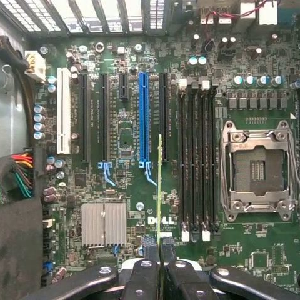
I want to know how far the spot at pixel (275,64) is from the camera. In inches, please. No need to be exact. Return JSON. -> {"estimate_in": 10}
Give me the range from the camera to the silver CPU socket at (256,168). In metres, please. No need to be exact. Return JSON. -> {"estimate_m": 0.25}
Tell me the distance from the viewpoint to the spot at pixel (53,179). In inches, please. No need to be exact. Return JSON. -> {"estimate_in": 10}
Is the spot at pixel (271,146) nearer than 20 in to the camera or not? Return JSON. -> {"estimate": true}
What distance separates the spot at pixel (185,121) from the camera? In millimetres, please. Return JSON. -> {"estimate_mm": 254}
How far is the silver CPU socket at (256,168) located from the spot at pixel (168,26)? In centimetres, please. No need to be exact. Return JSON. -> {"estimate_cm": 17}
